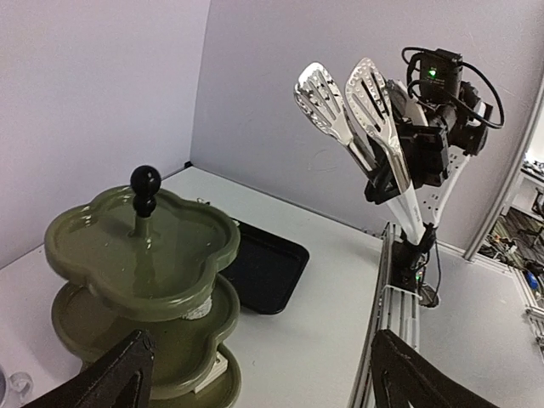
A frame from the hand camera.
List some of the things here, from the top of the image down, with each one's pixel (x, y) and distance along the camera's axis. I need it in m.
1. green tiered tray: [141, 255], 0.256 m
2. black tray: [267, 269], 0.634 m

